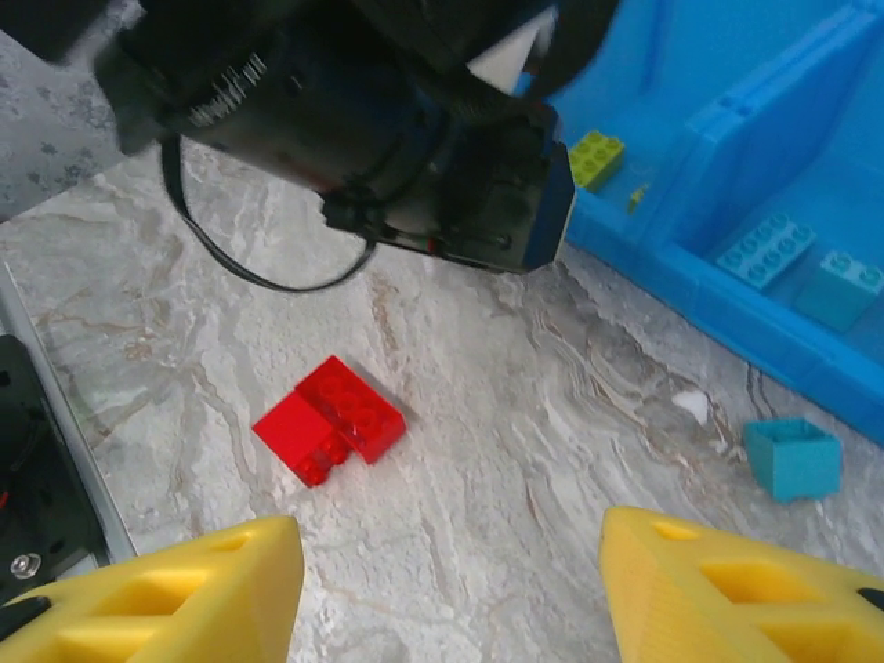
> What's the left-right separation from the fingertips to the light blue brick located at <768, 249>? Round it. Reply in plain English.
Something like 8 in right.
> Report the depth value at the red lego located at <333, 413>. Round it. Reply in plain English.
Close to 12 in.
> How far left or right should I steer the arm to line up with the light-blue lego located at <793, 455>? Round it. Reply in plain English.
Something like 7 in right.
> How far ahead of the fingertips is the light-blue lego located at <793, 455>, measured along the gripper's pointing direction? Round it. Reply in plain English.
Estimated 6 in.
> gripper to the red lego located at <333, 413>: go left or go right? Reply in plain English.
Should be left.
> 20 in forward along the gripper axis — would that still leave it short of the light blue brick located at <768, 249>? Reply YES or NO.
NO
